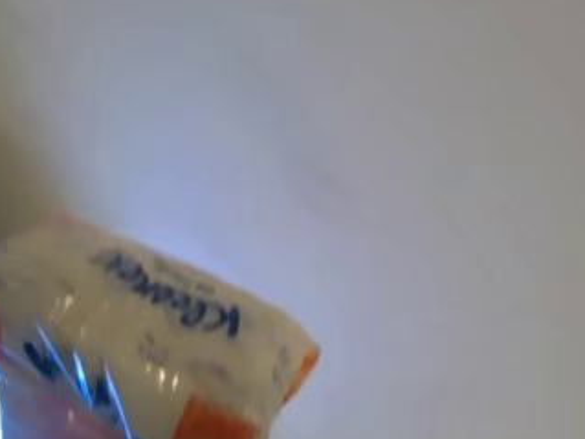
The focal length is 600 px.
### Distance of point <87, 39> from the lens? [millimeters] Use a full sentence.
The distance between the lens and point <87, 39> is 191 millimeters.

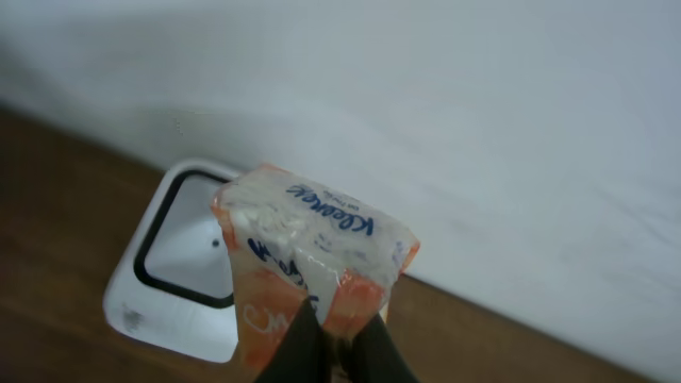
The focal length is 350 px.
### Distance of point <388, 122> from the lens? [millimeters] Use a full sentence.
The distance between the lens and point <388, 122> is 222 millimeters.

